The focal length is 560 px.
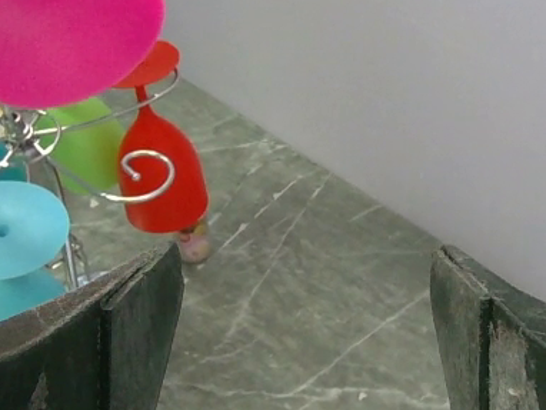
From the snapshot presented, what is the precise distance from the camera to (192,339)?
0.683 metres

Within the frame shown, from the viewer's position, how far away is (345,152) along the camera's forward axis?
0.809 metres

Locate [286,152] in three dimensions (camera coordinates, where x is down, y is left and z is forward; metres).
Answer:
(-0.082, -0.023, 0.873)

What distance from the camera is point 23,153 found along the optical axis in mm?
433

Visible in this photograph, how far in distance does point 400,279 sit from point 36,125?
0.487 meters

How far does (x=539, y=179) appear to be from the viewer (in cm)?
61.2

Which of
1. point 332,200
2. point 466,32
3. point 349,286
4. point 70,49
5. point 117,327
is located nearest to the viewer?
point 117,327

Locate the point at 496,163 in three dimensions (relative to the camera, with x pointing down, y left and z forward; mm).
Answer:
(-49, -264, 640)

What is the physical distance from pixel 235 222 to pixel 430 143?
287 mm

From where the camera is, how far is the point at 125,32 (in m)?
0.246

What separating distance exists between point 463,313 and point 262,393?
56.7cm

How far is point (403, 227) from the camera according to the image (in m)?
0.796

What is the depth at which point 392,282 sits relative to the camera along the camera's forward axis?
0.741m

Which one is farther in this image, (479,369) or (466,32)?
(466,32)

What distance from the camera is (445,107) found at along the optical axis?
641 millimetres

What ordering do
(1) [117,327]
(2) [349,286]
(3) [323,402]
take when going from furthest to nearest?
(2) [349,286] → (3) [323,402] → (1) [117,327]

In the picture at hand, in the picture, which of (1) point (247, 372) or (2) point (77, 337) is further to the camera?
(1) point (247, 372)

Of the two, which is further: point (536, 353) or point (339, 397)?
point (339, 397)

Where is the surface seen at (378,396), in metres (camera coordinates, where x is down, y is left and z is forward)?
(0.221, -0.122, 0.647)

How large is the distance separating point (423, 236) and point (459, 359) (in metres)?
0.694

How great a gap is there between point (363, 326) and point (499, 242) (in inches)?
8.26

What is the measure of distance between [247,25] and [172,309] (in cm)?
70.0

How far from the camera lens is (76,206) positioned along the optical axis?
2.599 feet
